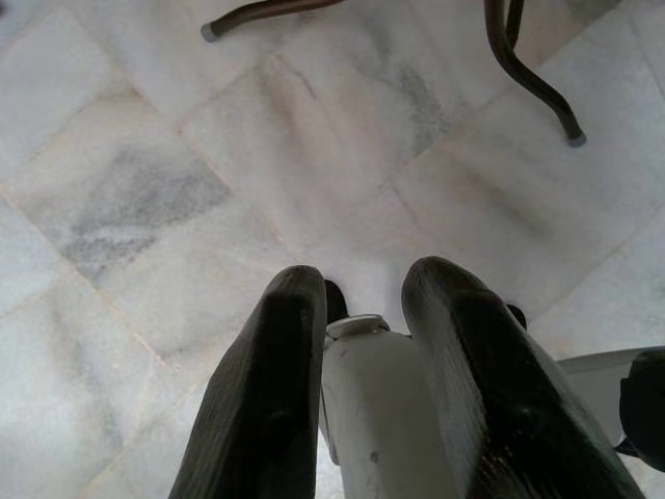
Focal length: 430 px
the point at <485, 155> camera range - 699 mm
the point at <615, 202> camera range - 713 mm
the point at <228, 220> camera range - 655 mm
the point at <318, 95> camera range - 683 mm
